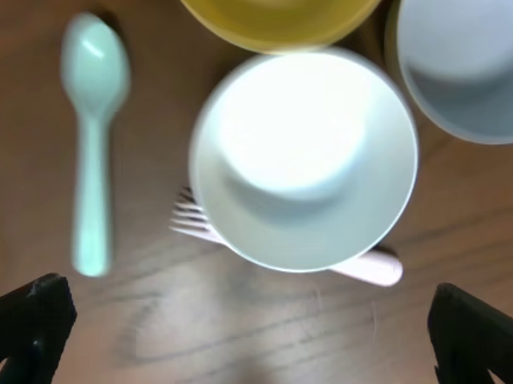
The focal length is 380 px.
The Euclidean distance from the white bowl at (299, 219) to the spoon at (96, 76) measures 151 mm.
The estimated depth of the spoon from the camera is 220 mm.
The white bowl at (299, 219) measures 119 mm across.
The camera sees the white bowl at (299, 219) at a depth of 247 mm.
